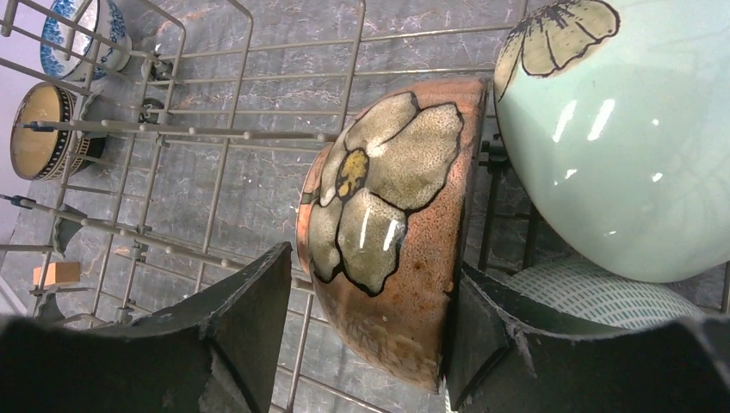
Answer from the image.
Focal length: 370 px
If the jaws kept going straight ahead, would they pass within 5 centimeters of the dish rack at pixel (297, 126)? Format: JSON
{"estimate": false}
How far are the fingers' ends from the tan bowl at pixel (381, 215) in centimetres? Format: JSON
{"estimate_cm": 4.3}
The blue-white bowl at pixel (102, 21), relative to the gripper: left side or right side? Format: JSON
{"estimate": "left"}
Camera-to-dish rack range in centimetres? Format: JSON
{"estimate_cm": 31.9}
